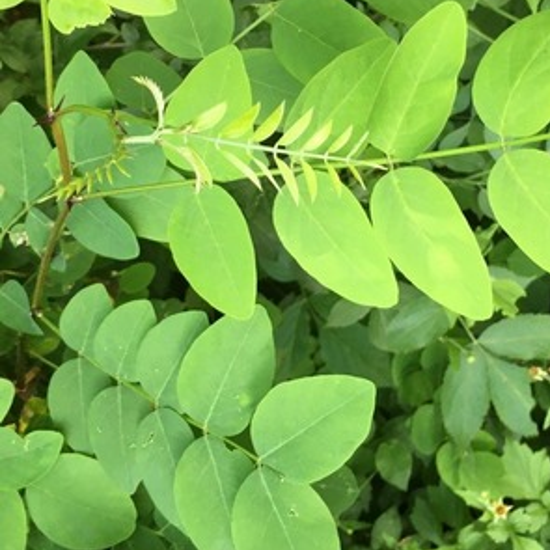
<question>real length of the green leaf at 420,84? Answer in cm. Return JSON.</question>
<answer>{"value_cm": 4.0}</answer>
